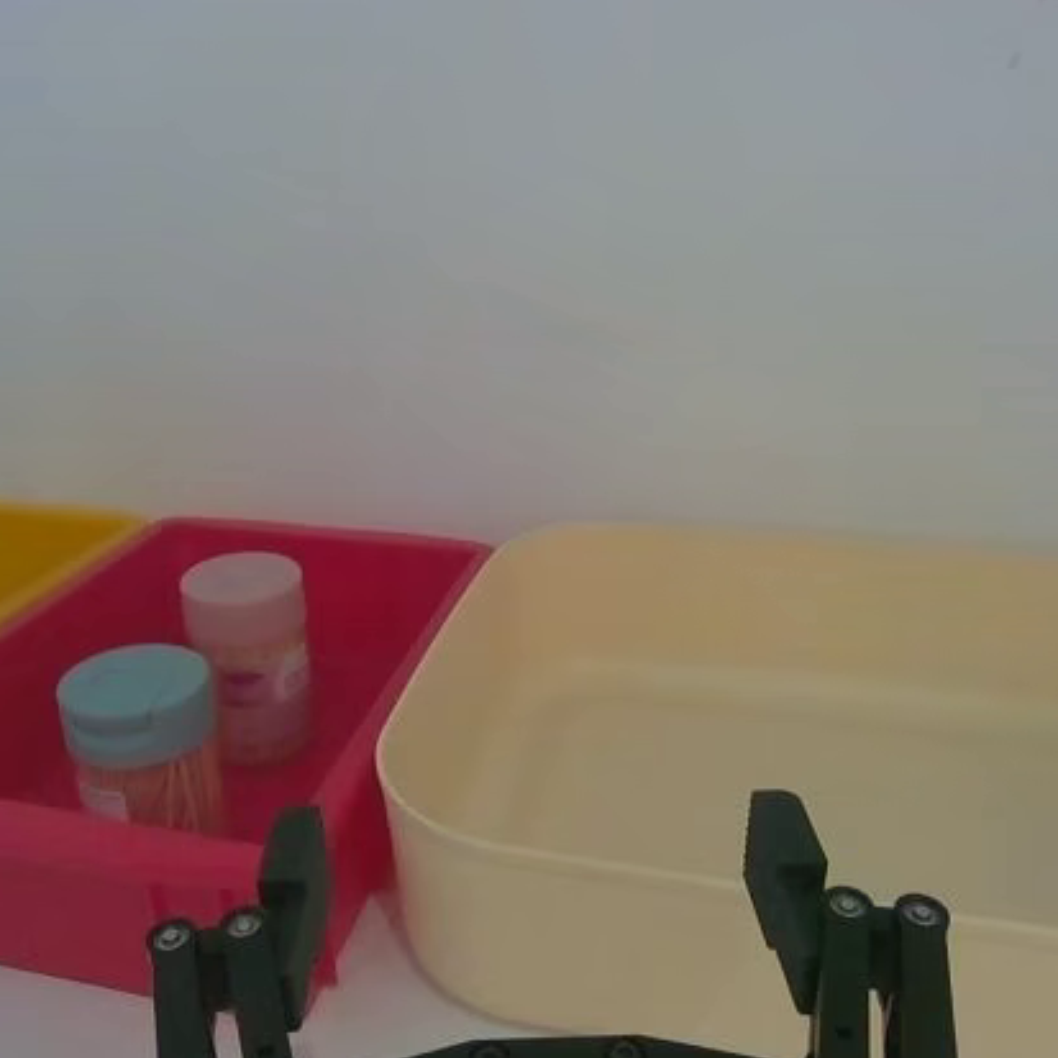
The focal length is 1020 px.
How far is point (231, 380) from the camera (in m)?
0.546
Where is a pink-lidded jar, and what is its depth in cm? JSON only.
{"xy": [242, 600], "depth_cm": 39.7}
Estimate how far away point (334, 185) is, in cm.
49.1
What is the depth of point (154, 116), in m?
0.498
